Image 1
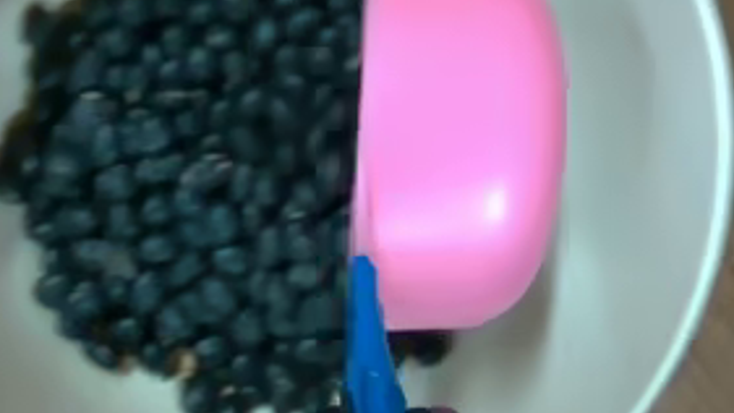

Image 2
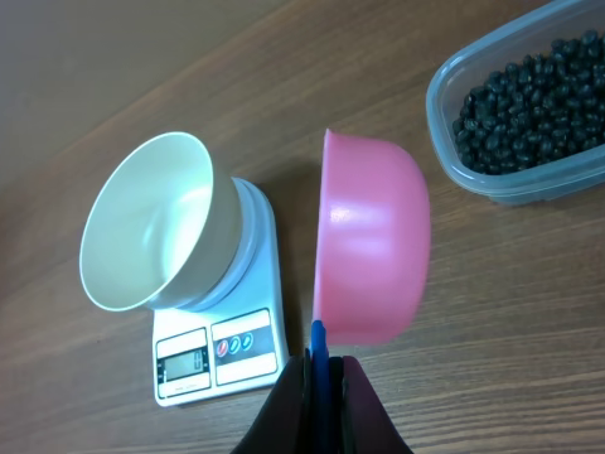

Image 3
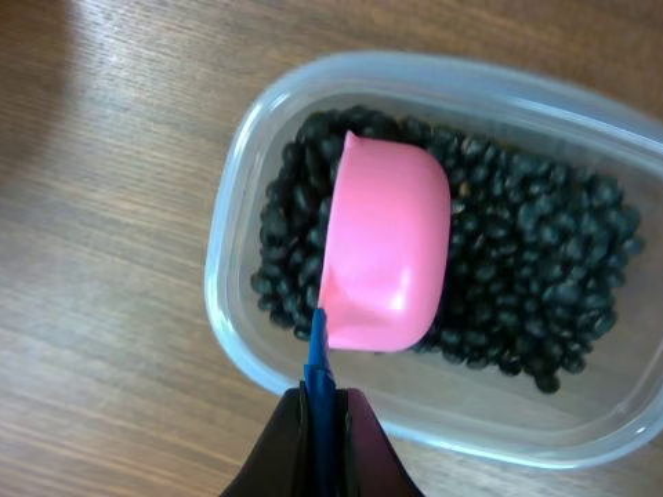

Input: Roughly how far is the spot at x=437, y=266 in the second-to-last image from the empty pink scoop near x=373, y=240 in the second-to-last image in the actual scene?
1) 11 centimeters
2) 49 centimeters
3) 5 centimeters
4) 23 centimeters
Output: 4
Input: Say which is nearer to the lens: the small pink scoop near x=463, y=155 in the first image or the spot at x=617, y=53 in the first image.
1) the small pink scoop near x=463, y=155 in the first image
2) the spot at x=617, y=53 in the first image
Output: 1
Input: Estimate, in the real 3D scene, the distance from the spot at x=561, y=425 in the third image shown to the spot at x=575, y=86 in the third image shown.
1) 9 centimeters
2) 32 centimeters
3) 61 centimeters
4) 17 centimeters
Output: 4
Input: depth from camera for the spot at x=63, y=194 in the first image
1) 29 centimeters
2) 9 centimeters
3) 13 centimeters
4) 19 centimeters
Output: 4
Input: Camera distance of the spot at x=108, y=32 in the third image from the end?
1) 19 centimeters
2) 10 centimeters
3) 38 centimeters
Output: 1
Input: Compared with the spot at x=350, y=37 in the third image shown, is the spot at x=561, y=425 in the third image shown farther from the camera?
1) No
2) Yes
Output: 2
